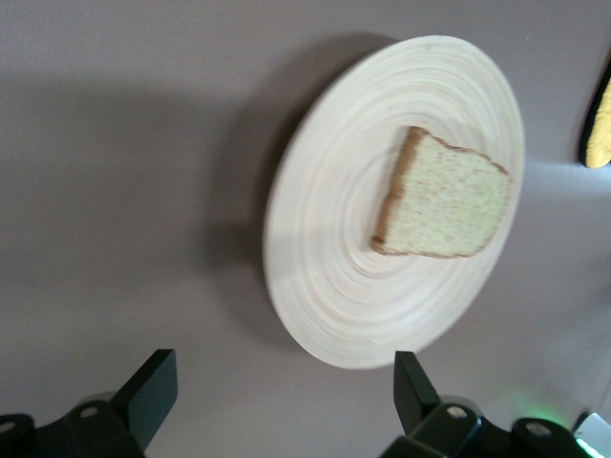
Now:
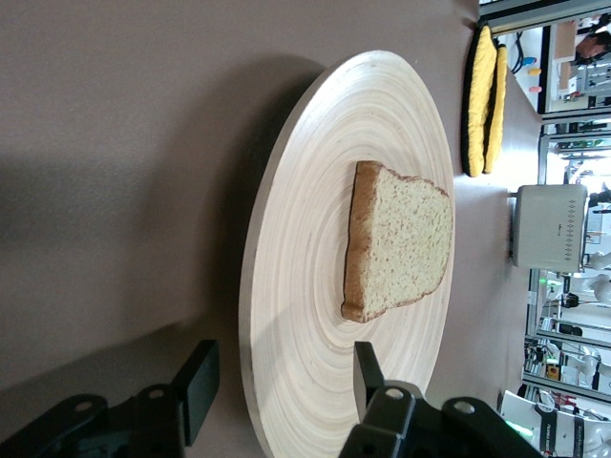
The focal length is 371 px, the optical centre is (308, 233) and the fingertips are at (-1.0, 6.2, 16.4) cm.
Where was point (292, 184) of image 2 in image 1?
[331, 132]
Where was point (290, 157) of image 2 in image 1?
[330, 111]
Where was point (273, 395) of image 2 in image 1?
[288, 279]
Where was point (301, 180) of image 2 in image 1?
[342, 131]
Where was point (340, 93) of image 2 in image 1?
[391, 68]
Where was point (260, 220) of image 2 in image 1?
[291, 152]
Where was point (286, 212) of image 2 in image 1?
[323, 152]
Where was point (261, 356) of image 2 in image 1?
[281, 249]
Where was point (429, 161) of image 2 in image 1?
[496, 139]
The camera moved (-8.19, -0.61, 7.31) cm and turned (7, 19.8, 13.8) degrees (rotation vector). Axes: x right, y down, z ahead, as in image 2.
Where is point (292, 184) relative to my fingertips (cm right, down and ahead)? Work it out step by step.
Match in image 1: (331, 132)
Lens distortion: small
Without the rotation = (331, 132) rotated by (-7, -19.8, -13.8) degrees = (182, 189)
Disparity in x = 182 - 292 = -110 px
Pixels from centre = 182 - 308 = -126 px
Depth = (focal length * move right - pixels from centre * move ahead) / disparity = (371 * (-8.19) - (-126) * 7.31) / (-110) = (-3038.49 - (-921.06)) / (-110) = -2117.43 / (-110) = 19.2 cm
Right of the camera = (x - centre x) * depth / focal length = (292 - 308) * 19.2 / 371 = -0.8 cm
Down from the camera = (y - centre y) * depth / focal length = (184 - 233) * 19.2 / 371 = -2.5 cm
From the fingertips = (right, down, depth) - fingertips = (-0.8, -2.5, 19.2) - (-1.0, 6.2, 16.4) = (0.2, -8.7, 2.8) cm
Would the fingertips close on that exact spot? no
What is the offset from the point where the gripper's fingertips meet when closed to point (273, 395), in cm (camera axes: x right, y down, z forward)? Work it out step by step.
Match in image 1: (288, 279)
Lens distortion: small
Without the rotation = (288, 279) rotated by (-7, -19.8, -13.8) degrees = (170, 352)
Disparity in x = 170 - 273 = -103 px
Pixels from centre = 170 - 308 = -138 px
Depth = (focal length * move right - pixels from centre * move ahead) / disparity = (371 * (-8.19) - (-138) * 7.31) / (-103) = (-3038.49 - (-1008.78)) / (-103) = -2029.71 / (-103) = 19.7 cm
Right of the camera = (x - centre x) * depth / focal length = (273 - 308) * 19.7 / 371 = -1.9 cm
Down from the camera = (y - centre y) * depth / focal length = (395 - 233) * 19.7 / 371 = 8.6 cm
From the fingertips = (right, down, depth) - fingertips = (-1.9, 8.6, 19.7) - (-1.0, 6.2, 16.4) = (-0.9, 2.4, 3.3) cm
Would the fingertips close on that exact spot? no
